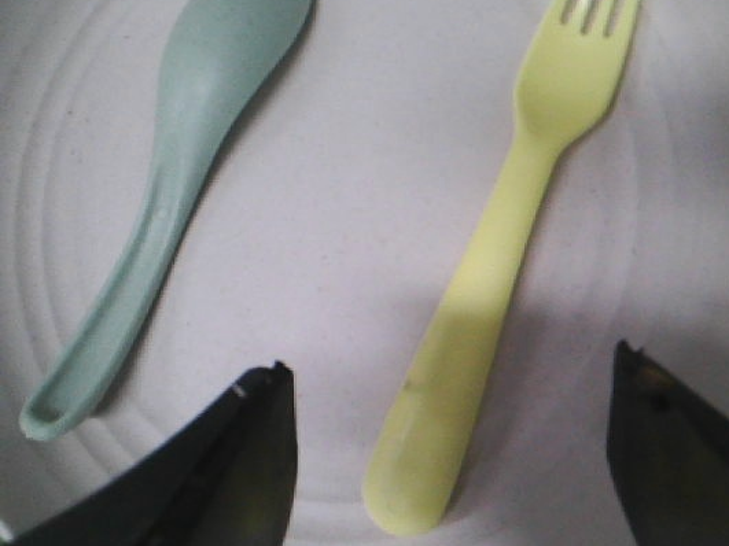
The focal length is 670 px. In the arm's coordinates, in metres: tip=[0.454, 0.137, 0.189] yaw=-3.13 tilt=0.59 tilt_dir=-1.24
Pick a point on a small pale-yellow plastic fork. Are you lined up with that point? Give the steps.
Small pale-yellow plastic fork: pixel (574, 61)
Spot straight below the gripper: (498, 394)
Gap right in the picture ≈ 0.024 m
Gap up in the picture ≈ 0.087 m
Picture right, in the arm's axes = (cos(yaw), sin(yaw)) = (cos(-3.13), sin(-3.13)) = (-1.000, -0.012)
Picture up, in the arm's axes = (-sin(yaw), cos(yaw)) = (0.012, -1.000)
Move = gap right × picture right + gap up × picture up = 0.024 × (-1.000, -0.012) + 0.087 × (0.012, -1.000) = (-0.023, -0.087) m
Target = tip + move = (0.454, 0.137) + (-0.023, -0.087) = (0.431, 0.050) m
Distance to move = √((-0.023)² + (-0.087)²) = 0.090 m
Lined up (within 0.02 m)? 0.090 ≥ 0.02, so no
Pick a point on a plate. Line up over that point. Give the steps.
Plate: pixel (327, 235)
Spot straight below the gripper: (498, 394)
Gap right in the picture ≈ -0.046 m
Gap up in the picture ≈ 0.044 m
Picture right, in the arm's axes = (cos(yaw), sin(yaw)) = (cos(-3.13), sin(-3.13)) = (-1.000, -0.012)
Picture up, in the arm's axes = (-sin(yaw), cos(yaw)) = (0.012, -1.000)
Move = gap right × picture right + gap up × picture up = -0.046 × (-1.000, -0.012) + 0.044 × (0.012, -1.000) = (0.047, -0.043) m
Target = tip + move = (0.454, 0.137) + (0.047, -0.043) = (0.501, 0.094) m
Distance to move = √(0.047² + (-0.043)²) = 0.064 m
Already lined up (within 0.02 m)? 0.064 ≥ 0.02, so no
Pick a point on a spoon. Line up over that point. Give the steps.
Spoon: pixel (239, 24)
Spot straight below the gripper: (498, 394)
Gap right in the picture ≈ -0.065 m
Gap up in the picture ≈ 0.101 m
Picture right, in the arm's axes = (cos(yaw), sin(yaw)) = (cos(-3.13), sin(-3.13)) = (-1.000, -0.012)
Picture up, in the arm's axes = (-sin(yaw), cos(yaw)) = (0.012, -1.000)
Move = gap right × picture right + gap up × picture up = -0.065 × (-1.000, -0.012) + 0.101 × (0.012, -1.000) = (0.066, -0.100) m
Target = tip + move = (0.454, 0.137) + (0.066, -0.100) = (0.520, 0.037) m
Distance to move = √(0.066² + (-0.100)²) = 0.120 m
Already lined up (within 0.02 m)? 0.120 ≥ 0.02, so no
